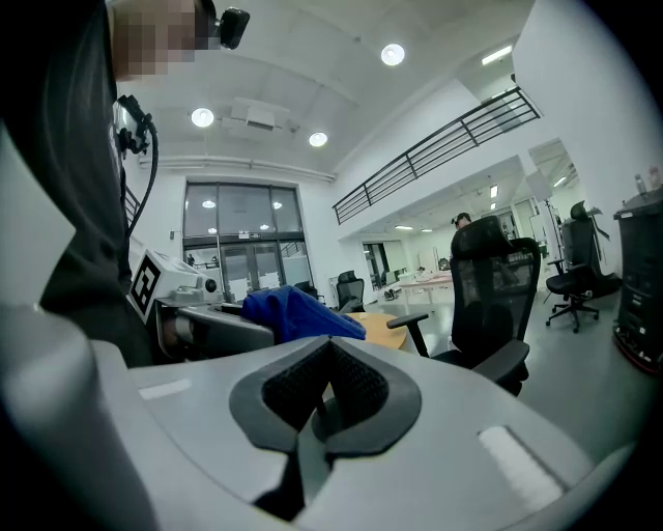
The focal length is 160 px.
Operator: Which one is more distant from the lens: the cloth @ [295, 314] or the point at [234, 200]? Answer in JSON.
Robot: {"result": "point at [234, 200]"}
Operator: Along the viewing direction, how far away is the point at [274, 120] in metres? Answer in JSON.
Robot: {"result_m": 2.75}
Operator: Of the point at [253, 167] and the point at [314, 161], which is a longer way from the camera? Answer in JSON.
Robot: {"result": "point at [314, 161]"}
Operator: Could you tell me how far apart the cloth @ [295, 314] and the point at [274, 120] really are in metres? Answer in JSON.
Robot: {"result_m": 4.37}
Operator: Estimate the true distance between the point at [315, 270] and the point at [234, 200]. Measure in metres. Answer in JSON.
Robot: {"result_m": 3.27}
Operator: Checking: how far is the point at [218, 134] from my camera right now in metres? Answer in JSON.
Robot: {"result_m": 2.89}
Operator: Estimate the distance from the camera to the point at [213, 204]. Measure in metres. Answer in JSON.
Robot: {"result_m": 3.71}
